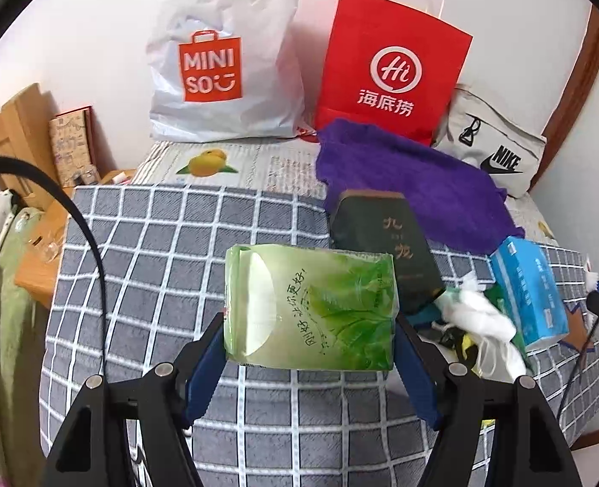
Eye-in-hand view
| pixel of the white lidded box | Can't see any white lidded box |
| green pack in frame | Yep |
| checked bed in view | Yep |
